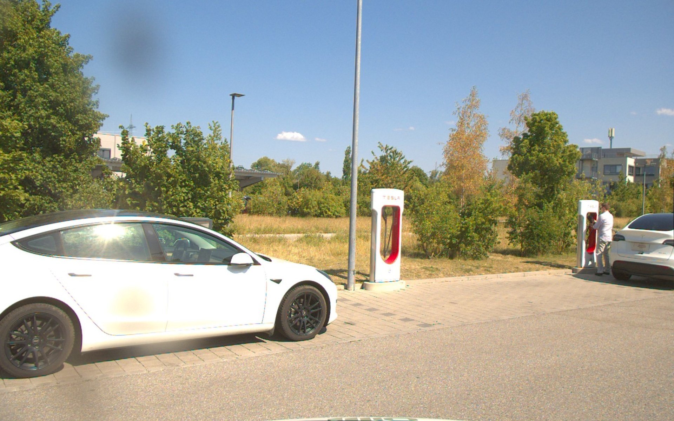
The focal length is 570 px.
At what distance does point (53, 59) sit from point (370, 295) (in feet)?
27.6

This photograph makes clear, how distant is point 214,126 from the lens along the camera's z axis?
33480mm

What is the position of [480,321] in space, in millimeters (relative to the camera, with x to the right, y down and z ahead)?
(1957, 1556, 8048)

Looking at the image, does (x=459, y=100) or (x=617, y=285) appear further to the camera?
(x=459, y=100)

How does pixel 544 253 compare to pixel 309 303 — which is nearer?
pixel 309 303

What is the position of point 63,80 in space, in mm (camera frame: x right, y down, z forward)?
(-5755, -2499, 11695)

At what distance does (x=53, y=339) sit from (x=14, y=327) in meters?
0.35

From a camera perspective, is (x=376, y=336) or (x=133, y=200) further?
(x=133, y=200)

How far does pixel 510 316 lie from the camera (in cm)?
869

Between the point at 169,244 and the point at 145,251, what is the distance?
0.86 ft

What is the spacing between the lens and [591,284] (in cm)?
1267

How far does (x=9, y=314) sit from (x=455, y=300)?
6.94m

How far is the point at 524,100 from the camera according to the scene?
40108 mm

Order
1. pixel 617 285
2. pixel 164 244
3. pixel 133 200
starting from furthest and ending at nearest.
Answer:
pixel 617 285
pixel 133 200
pixel 164 244

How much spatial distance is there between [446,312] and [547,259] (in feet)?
29.4

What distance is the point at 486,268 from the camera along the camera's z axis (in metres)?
13.6

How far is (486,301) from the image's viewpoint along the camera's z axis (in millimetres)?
9921

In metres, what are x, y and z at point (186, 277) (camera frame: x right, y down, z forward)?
(-1.62, 0.70, 5.88)

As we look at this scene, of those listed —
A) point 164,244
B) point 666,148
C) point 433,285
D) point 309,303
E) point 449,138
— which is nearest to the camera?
point 164,244

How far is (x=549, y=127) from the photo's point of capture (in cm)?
2410

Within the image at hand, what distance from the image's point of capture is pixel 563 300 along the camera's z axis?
33.9ft

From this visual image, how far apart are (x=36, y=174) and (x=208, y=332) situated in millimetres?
5448

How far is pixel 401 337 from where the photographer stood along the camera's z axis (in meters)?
6.95
